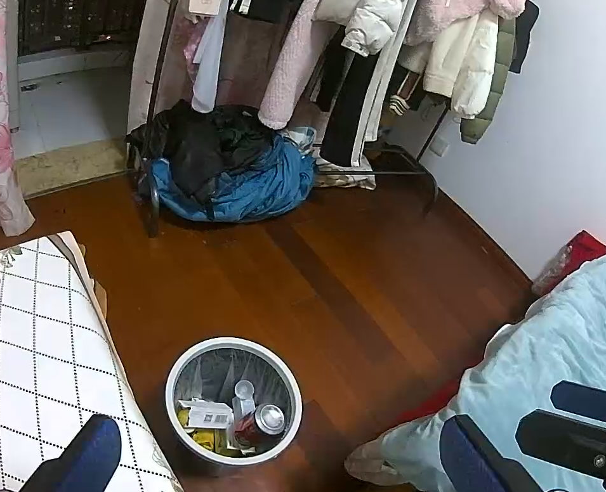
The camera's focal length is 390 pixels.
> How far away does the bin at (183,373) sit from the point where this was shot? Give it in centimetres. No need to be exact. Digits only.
65
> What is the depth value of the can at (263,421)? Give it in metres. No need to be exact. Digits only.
0.62
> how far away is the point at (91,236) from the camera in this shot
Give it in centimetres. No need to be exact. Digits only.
111
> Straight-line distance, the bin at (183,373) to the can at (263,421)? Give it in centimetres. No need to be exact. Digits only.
17
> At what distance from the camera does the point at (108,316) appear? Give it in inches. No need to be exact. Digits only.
37
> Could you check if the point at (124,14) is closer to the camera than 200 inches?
yes
